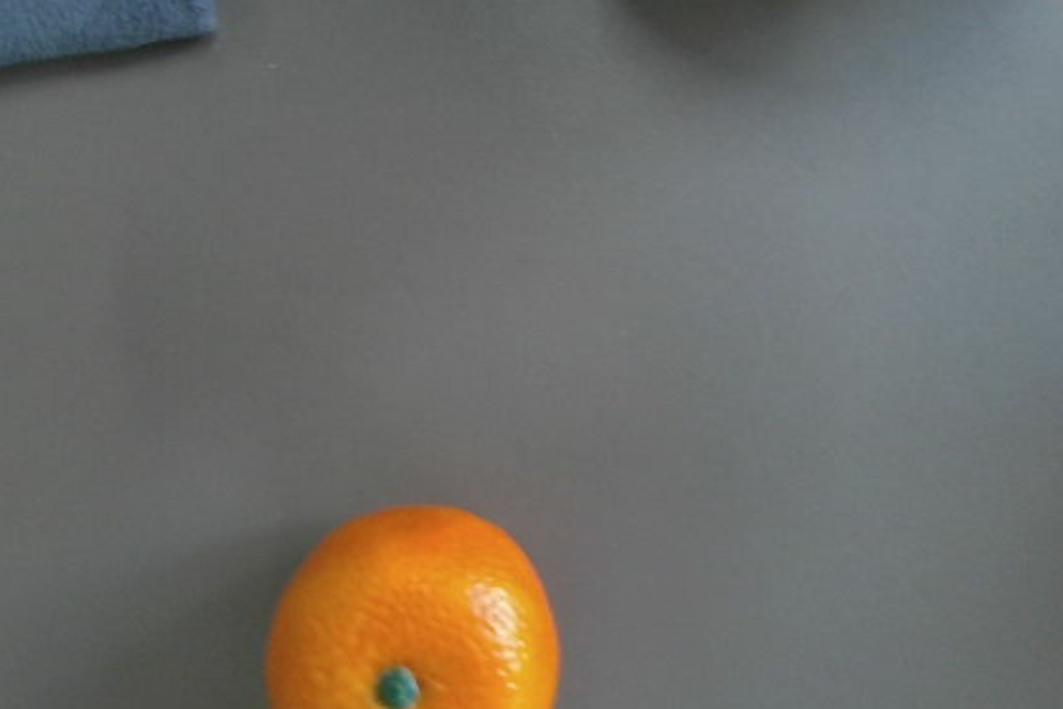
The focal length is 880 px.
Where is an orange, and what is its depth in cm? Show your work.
Location: (411, 641)
Edge pixels: (270, 631), (556, 631)
Apparent size = 556 - 270 = 286 px
Physical size ≈ 6.9 cm
Depth = focal length × physical size / apparent size = 880 × 6.9 / 286 = 21.2 cm
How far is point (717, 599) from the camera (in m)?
0.249
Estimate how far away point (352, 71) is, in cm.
27.0
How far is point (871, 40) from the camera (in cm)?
26.6
